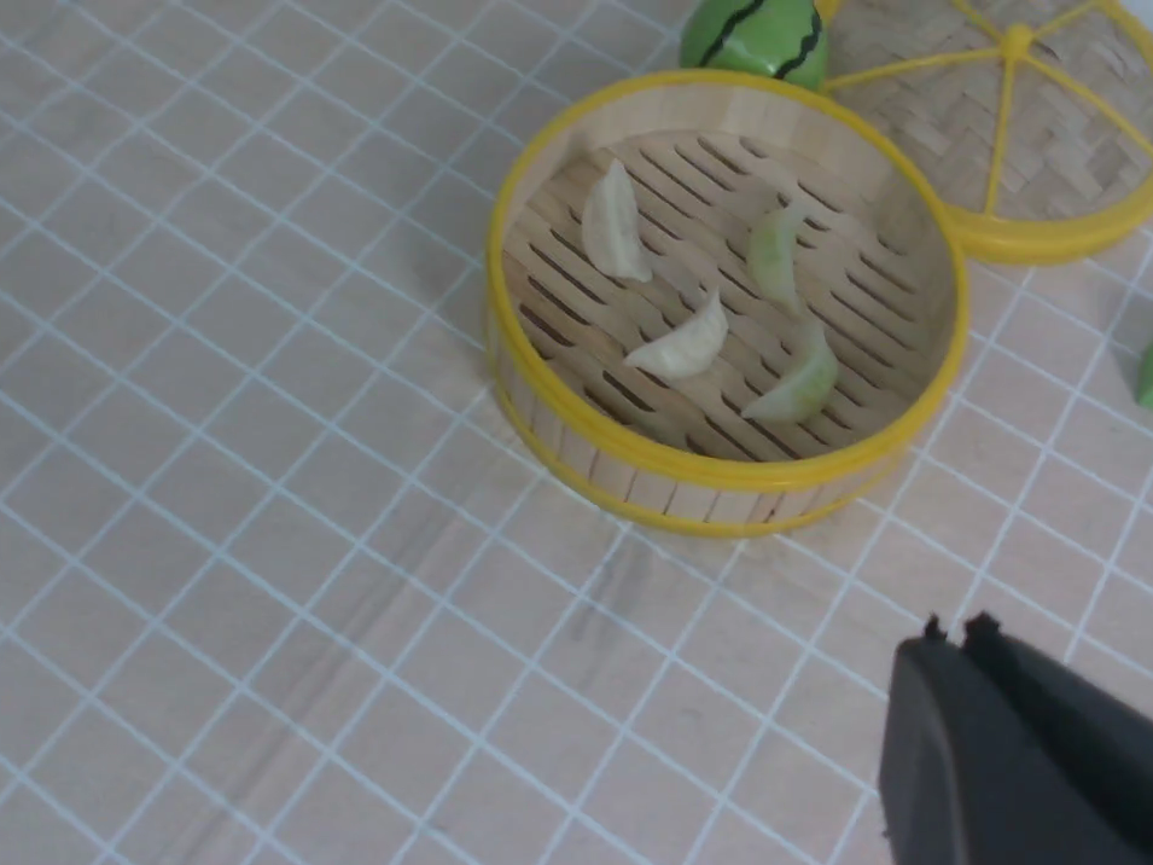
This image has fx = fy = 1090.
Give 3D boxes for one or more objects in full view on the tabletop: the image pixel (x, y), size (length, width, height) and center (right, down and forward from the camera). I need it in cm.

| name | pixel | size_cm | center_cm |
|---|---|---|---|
| bamboo steamer basket | [706, 152] | [22.2, 21.3, 6.6] | [6.6, -6.2, 53.3] |

